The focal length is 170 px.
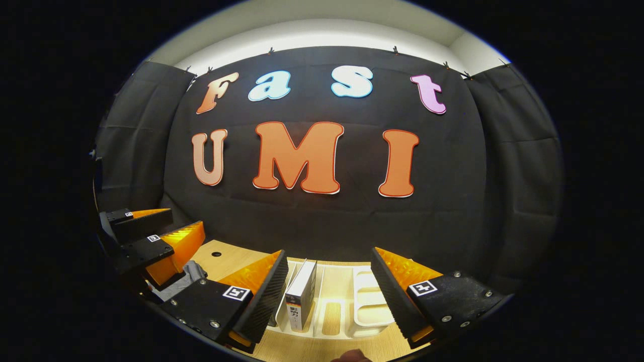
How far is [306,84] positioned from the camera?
585 mm

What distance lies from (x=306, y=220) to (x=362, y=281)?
1.290 feet

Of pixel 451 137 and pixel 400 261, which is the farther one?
pixel 451 137

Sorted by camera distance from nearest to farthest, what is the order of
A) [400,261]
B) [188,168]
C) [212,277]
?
[400,261] < [212,277] < [188,168]

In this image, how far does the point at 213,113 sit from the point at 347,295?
43.34 inches

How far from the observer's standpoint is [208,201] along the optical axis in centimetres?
72.6

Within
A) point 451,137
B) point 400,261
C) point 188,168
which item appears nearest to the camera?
point 400,261

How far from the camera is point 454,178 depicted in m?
0.57

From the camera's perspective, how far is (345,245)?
674 millimetres

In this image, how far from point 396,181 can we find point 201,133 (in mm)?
1020

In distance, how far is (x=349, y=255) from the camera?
0.68 m

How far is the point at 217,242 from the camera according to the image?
78.3 centimetres

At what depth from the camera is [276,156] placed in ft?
2.06

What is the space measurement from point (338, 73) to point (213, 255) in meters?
1.18

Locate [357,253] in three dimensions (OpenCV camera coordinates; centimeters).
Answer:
(16.0, 35.4, 67.6)

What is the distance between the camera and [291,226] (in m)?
0.69

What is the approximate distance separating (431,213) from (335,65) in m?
0.91

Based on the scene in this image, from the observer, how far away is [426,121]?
1.807 ft

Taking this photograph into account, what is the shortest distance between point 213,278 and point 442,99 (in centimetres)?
139.7

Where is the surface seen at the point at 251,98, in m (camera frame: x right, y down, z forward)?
(-0.347, -0.481, 0.620)

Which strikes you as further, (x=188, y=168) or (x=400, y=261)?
(x=188, y=168)

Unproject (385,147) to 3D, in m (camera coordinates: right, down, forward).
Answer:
(0.243, -0.168, 0.583)

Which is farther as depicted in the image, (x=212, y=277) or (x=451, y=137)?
(x=451, y=137)
